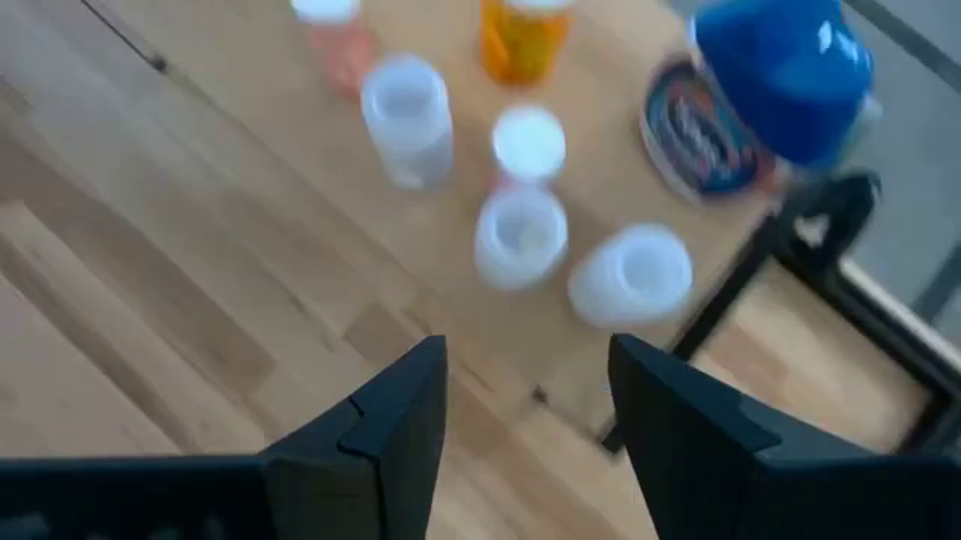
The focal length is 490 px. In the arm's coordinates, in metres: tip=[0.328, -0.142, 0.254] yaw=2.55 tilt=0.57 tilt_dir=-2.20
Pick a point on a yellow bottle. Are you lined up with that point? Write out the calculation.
Yellow bottle: at (526, 23)
Where the gripper would land: (507, 365)
Gap right in the image ≈ 0.006 m
Gap up in the image ≈ 0.133 m
Image right, in the arm's axes = (cos(yaw), sin(yaw)) = (cos(2.55), sin(2.55)) = (-0.830, 0.558)
Image up, in the arm's axes = (-sin(yaw), cos(yaw)) = (-0.558, -0.830)
Move = gap right × image right + gap up × image up = 0.006 × (-0.830, 0.558) + 0.133 × (-0.558, -0.830) = (-0.079, -0.107) m
Goal = tip + move = (0.328, -0.142) + (-0.079, -0.107) = (0.249, -0.249) m
Distance to move = √((-0.079)² + (-0.107)²) = 0.133 m
Lined up (within 0.02 m)? 0.133 ≥ 0.02, so no
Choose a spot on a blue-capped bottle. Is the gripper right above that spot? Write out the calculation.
Blue-capped bottle: at (762, 105)
Where the gripper would land: (507, 365)
Gap right in the image ≈ 0.082 m
Gap up in the image ≈ 0.083 m
Image right, in the arm's axes = (cos(yaw), sin(yaw)) = (cos(2.55), sin(2.55)) = (-0.830, 0.558)
Image up, in the arm's axes = (-sin(yaw), cos(yaw)) = (-0.558, -0.830)
Move = gap right × image right + gap up × image up = 0.082 × (-0.830, 0.558) + 0.083 × (-0.558, -0.830) = (-0.114, -0.023) m
Goal = tip + move = (0.328, -0.142) + (-0.114, -0.023) = (0.214, -0.165) m
Distance to move = √((-0.114)² + (-0.023)²) = 0.116 m
Lined up (within 0.02 m)? 0.116 ≥ 0.02, so no
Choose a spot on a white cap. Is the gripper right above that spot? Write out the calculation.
White cap: at (529, 132)
Where the gripper would land: (507, 365)
Gap right in the image ≈ 0.005 m
Gap up in the image ≈ 0.080 m
Image right, in the arm's axes = (cos(yaw), sin(yaw)) = (cos(2.55), sin(2.55)) = (-0.830, 0.558)
Image up, in the arm's axes = (-sin(yaw), cos(yaw)) = (-0.558, -0.830)
Move = gap right × image right + gap up × image up = 0.005 × (-0.830, 0.558) + 0.080 × (-0.558, -0.830) = (-0.049, -0.064) m
Goal = tip + move = (0.328, -0.142) + (-0.049, -0.064) = (0.279, -0.206) m
Distance to move = √((-0.049)² + (-0.064)²) = 0.081 m
Lined up (within 0.02 m)? 0.081 ≥ 0.02, so no
